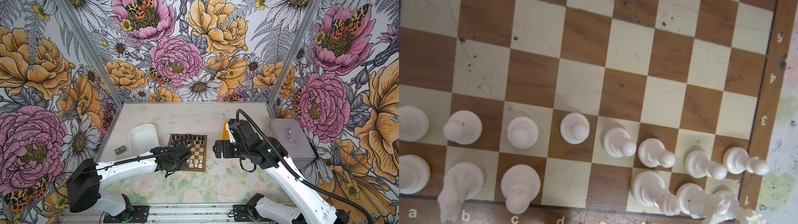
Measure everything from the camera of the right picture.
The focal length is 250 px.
how wide the eight white pawns located at column 574, row 128 is, in centimetres? Number only.
1.6
How far is the eight white pawns located at column 574, row 128 from where the picture was taken, in centimetres? Number only.
13.5
